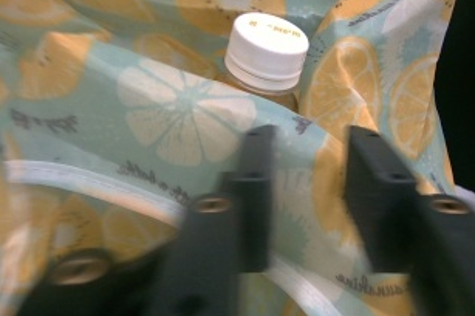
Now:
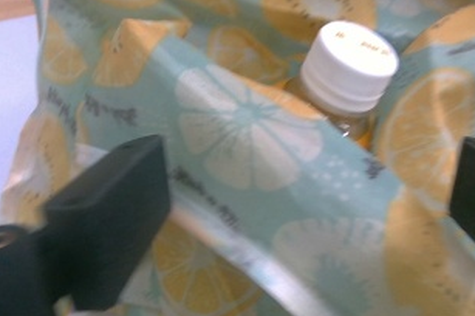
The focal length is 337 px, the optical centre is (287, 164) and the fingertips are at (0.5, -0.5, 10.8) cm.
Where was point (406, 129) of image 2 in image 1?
[322, 95]
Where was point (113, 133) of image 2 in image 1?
[50, 143]
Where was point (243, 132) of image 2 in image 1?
[187, 118]
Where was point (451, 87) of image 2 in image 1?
[352, 53]
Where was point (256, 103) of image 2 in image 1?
[191, 86]
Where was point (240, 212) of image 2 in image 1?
[191, 189]
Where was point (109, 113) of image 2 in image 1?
[42, 125]
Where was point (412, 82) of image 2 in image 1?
[321, 55]
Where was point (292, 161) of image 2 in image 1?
[232, 133]
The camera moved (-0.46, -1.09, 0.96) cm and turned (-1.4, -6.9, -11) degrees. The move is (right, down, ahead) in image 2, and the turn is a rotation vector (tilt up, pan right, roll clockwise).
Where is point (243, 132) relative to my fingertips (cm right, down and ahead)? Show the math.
In image 1: (187, 118)
Lens distortion: small
With the camera's turn undone = (187, 118) rotated by (1.4, 6.9, 11) degrees = (240, 97)
Disparity in y = 97 − 132 = -35 px
Pixels from centre = 97 − 164 = -67 px
Depth = (focal length × move down − pixels from centre × move ahead) / disparity = (337 × (-1.09) − (-67) × 0.96) / (-35) = (-367.33 − (-64.32)) / (-35) = -303.01 / (-35) = 8.7 cm
Right of the camera = (x − centre x) × depth / focal length = (243 − 287) × 8.7 / 337 = -1.1 cm
Down from the camera = (y − centre y) × depth / focal length = (132 − 164) × 8.7 / 337 = -0.8 cm
Offset = (right, down, depth) − fingertips = (-1.1, -0.8, 8.7) − (0.5, -0.5, 10.8) = (-1.6, -0.3, -2.1) cm
Would the fingertips close on that exact spot? yes
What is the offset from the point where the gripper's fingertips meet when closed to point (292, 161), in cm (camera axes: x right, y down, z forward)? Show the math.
In image 1: (232, 133)
Lens distortion: small
With the camera's turn undone = (232, 133) rotated by (1.4, 6.9, 11) degrees = (280, 119)
Disparity in y = 119 − 161 = -42 px
Pixels from centre = 119 − 164 = -45 px
Depth = (focal length × move down − pixels from centre × move ahead) / disparity = (337 × (-1.09) − (-45) × 0.96) / (-42) = (-367.33 − (-43.2)) / (-42) = -324.13 / (-42) = 7.7 cm
Right of the camera = (x − centre x) × depth / focal length = (292 − 287) × 7.7 / 337 = 0.1 cm
Down from the camera = (y − centre y) × depth / focal length = (161 − 164) × 7.7 / 337 = -0.1 cm
Offset = (right, down, depth) − fingertips = (0.1, -0.1, 7.7) − (0.5, -0.5, 10.8) = (-0.4, 0.4, -3.1) cm
Would the fingertips close on that exact spot? maybe
